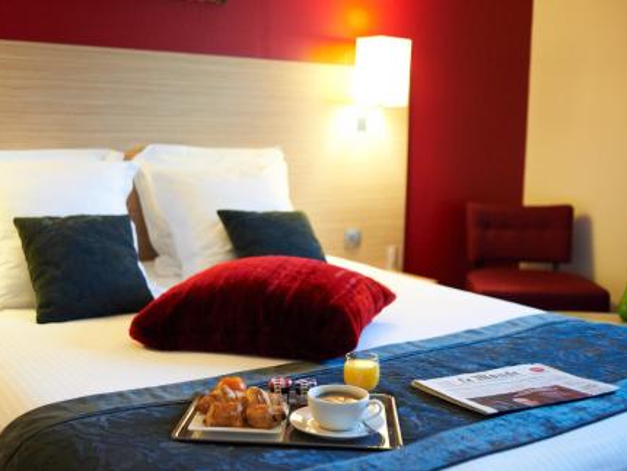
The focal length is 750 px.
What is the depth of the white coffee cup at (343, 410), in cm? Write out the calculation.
Endpoints: (307, 403), (371, 403)
Real size ≈ 12.1 cm
Size in the image = 371 - 307 = 64 px
Depth = focal length * real size / size in the image = 750 * 12.1 / 64 = 141.8 cm
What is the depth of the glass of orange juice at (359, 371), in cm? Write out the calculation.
Endpoints: (369, 352), (369, 391)
Real size ≈ 8.6 cm
Size in the image = 391 - 352 = 39 px
Depth = focal length * real size / size in the image = 750 * 8.6 / 39 = 165.4 cm
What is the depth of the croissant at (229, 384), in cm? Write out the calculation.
Endpoints: (218, 381), (246, 386)
Real size ≈ 5.8 cm
Size in the image = sqrt((246 - 218)^2 + (386 - 381)^2) = 28 px
Depth = focal length * real size / size in the image = 750 * 5.8 / 28 = 155.4 cm
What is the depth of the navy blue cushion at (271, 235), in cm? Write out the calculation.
Endpoints: (218, 211), (325, 259)
Real size ≈ 42.5 cm
Size in the image = sqrt((325 - 218)^2 + (259 - 211)^2) = 117 px
Depth = focal length * real size / size in the image = 750 * 42.5 / 117 = 272.4 cm
